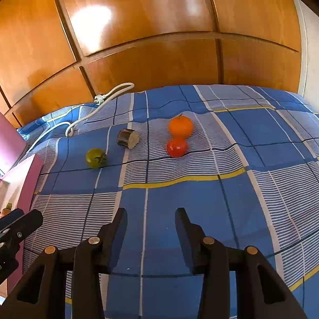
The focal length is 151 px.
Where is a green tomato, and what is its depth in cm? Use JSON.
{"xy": [95, 158], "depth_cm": 21.9}
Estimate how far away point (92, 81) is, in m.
0.369
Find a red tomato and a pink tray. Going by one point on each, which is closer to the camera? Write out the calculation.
Red tomato: pixel (177, 147), depth ≈ 20.0 cm
Pink tray: pixel (28, 176), depth ≈ 22.1 cm
Depths: 20.0 < 22.1
Closer to the camera: red tomato
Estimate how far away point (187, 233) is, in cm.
8.5
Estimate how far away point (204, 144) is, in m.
0.213
